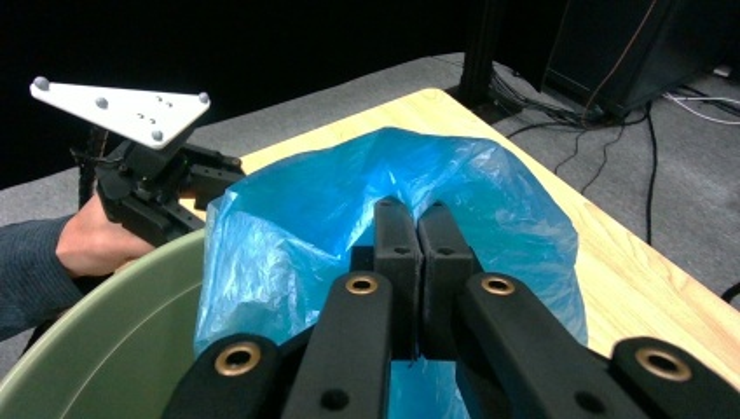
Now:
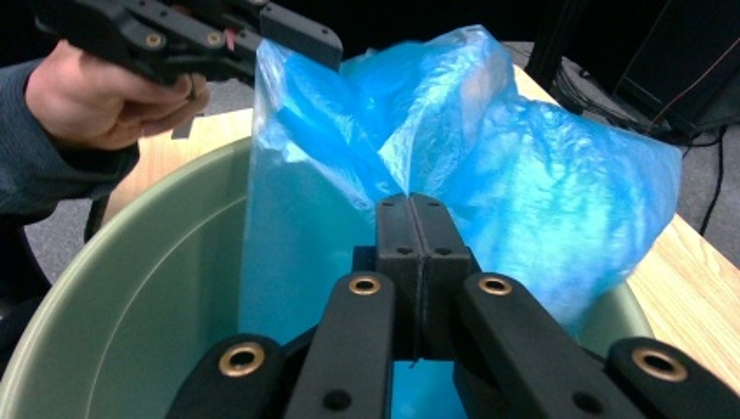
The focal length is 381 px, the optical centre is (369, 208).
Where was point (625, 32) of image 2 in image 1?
[544, 31]
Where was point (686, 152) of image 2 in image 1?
[621, 132]
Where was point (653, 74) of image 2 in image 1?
[577, 65]
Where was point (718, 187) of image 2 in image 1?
[654, 159]
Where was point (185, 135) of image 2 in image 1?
hidden
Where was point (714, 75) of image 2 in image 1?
[628, 60]
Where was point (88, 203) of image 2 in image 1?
hidden
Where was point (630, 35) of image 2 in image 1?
[549, 34]
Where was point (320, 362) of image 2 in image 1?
on the gripper
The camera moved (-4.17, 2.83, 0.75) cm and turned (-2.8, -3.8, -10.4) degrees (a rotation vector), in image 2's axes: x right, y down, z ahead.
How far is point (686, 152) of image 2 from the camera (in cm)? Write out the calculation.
Match in image 1: (621, 132)
Lens distortion: small
Corrected for the turn = (621, 132) rotated by (2.8, 3.8, 10.4) degrees = (673, 160)
Disparity in x = 673 - 686 = -13 px
Pixels from centre = 673 - 369 = 304 px
Depth = (focal length × move right - pixels from centre × move ahead) / disparity = (381 × (-4.17) - 304 × 0.75) / (-13) = (-1588.77 - 228) / (-13) = -1816.77 / (-13) = 139.8 cm
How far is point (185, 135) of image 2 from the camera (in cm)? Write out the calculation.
Match in image 1: hidden, so can't triangulate
Estimated depth ≈ 49.2 cm
